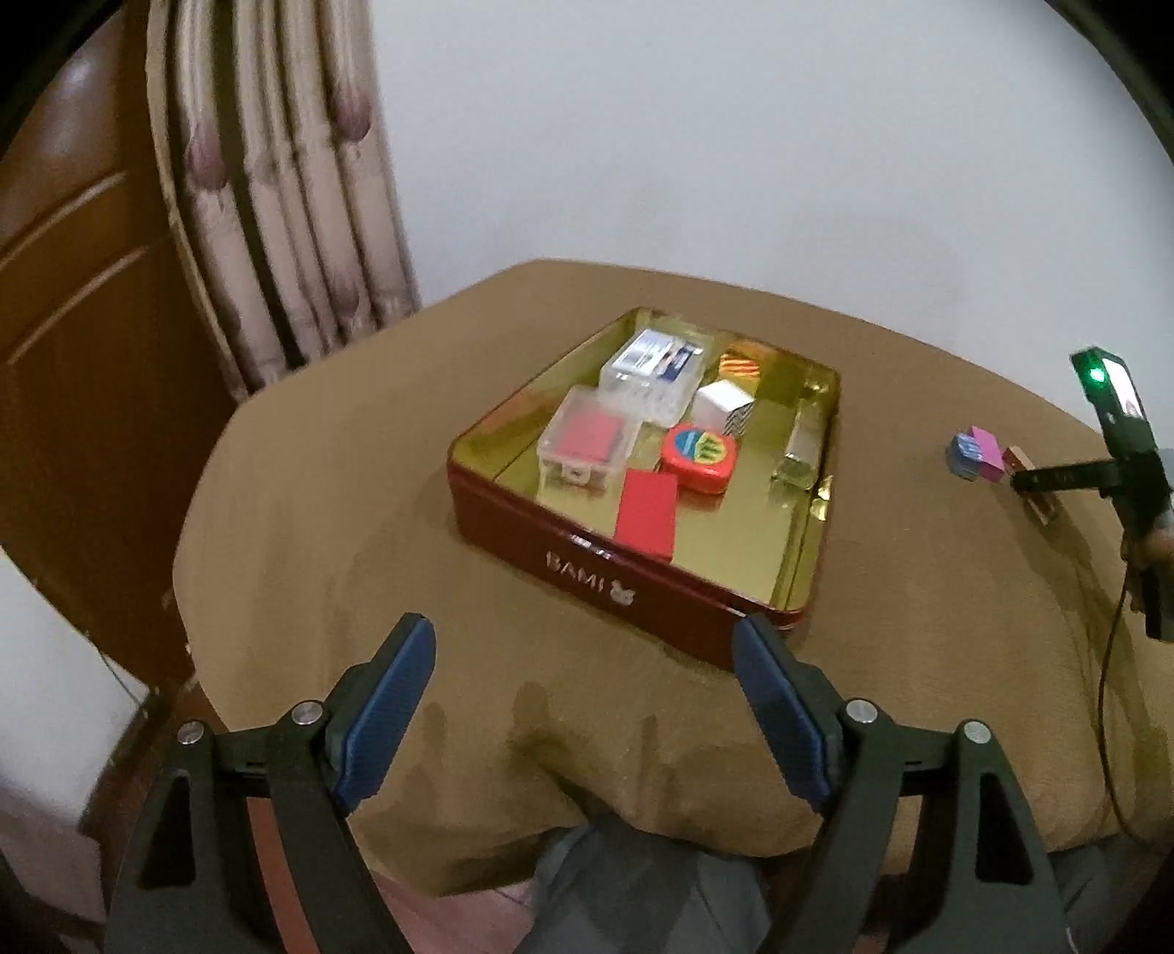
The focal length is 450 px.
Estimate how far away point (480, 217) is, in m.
0.653
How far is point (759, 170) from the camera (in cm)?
43.8
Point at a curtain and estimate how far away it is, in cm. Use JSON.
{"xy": [294, 206], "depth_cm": 52.4}
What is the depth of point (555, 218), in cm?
61.0
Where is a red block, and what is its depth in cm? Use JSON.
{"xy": [646, 512], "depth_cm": 22.7}
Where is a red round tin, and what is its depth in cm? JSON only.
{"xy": [695, 453], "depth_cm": 26.0}
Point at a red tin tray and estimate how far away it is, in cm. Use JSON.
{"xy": [588, 580], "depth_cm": 19.3}
